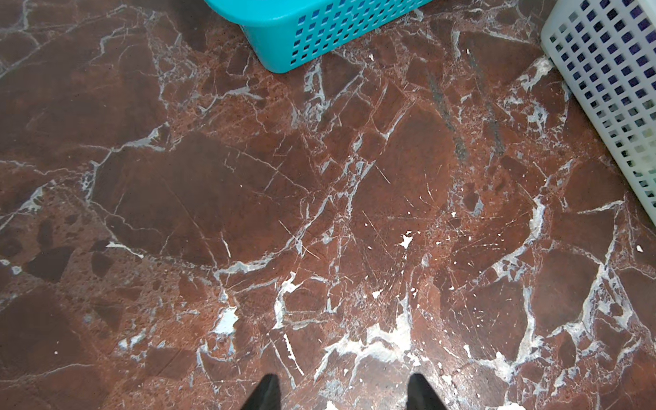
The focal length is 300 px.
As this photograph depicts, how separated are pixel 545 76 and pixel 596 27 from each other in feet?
0.190

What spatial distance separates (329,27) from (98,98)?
0.191 meters

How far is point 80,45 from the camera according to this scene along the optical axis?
26.1 cm

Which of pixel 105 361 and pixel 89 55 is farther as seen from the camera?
pixel 89 55

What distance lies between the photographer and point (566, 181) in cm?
28.4

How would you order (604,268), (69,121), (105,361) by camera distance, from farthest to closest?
(604,268) → (69,121) → (105,361)

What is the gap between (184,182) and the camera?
246mm

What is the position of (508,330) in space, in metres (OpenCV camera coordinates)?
(0.159, 0.103, 0.247)

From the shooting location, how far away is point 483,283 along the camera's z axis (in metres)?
0.253

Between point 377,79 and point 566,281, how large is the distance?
25.0 centimetres

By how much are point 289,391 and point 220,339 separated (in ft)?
0.209

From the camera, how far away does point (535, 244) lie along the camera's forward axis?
266 millimetres

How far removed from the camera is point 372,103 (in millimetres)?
279

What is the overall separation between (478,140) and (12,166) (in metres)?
0.383

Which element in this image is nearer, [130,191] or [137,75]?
[130,191]

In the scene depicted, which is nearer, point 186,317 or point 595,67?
point 186,317

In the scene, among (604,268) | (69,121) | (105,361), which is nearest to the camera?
(105,361)

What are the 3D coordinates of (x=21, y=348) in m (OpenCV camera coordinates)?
(-0.209, 0.092, 0.211)

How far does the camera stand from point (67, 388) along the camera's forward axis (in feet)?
0.683

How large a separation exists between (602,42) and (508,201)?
14.5cm

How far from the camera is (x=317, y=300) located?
23.7 cm

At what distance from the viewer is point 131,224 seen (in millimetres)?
235

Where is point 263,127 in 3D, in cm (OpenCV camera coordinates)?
(-5.4, -6.1, 26.3)
